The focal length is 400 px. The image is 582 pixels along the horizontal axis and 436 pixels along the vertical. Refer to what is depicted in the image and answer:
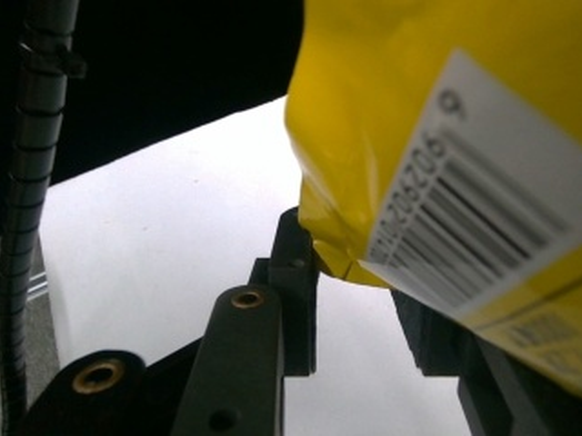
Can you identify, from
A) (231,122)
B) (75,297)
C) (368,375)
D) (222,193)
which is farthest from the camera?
(231,122)

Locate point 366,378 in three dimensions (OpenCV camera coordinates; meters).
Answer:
(0.039, 0.083, 0.200)

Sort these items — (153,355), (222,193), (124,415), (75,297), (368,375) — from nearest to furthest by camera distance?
1. (124,415)
2. (368,375)
3. (153,355)
4. (75,297)
5. (222,193)

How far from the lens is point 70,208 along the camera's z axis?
31.7 cm

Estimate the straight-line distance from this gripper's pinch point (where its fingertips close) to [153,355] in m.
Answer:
0.165

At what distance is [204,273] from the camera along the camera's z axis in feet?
0.853

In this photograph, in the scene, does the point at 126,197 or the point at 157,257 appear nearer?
the point at 157,257

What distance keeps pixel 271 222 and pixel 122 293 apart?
10.5 centimetres

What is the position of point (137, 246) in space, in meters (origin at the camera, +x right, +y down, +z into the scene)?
(-0.106, 0.019, 0.283)

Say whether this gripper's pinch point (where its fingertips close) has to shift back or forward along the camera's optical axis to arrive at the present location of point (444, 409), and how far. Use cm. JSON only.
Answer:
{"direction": "forward", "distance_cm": 7.3}

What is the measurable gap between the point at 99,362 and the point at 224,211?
230 millimetres

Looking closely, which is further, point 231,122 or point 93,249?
point 231,122

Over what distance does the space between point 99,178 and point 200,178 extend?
87 millimetres

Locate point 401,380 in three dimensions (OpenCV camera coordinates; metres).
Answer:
(0.056, 0.083, 0.196)

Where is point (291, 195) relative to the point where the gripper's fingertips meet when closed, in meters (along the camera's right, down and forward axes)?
(-0.017, -0.023, 0.185)

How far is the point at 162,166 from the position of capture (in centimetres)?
33.6

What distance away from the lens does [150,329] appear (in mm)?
239

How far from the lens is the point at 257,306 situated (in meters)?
0.074

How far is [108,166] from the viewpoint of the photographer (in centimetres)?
34.4

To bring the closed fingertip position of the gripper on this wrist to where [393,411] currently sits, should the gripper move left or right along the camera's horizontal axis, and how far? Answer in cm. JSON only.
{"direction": "right", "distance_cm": 3.2}

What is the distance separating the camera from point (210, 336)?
6.6 centimetres

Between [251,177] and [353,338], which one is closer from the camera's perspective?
[353,338]

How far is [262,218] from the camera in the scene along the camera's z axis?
284 millimetres

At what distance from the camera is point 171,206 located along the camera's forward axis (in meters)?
0.304

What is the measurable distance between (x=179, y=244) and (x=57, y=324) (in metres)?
0.085

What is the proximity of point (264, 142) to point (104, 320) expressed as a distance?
7.14 inches
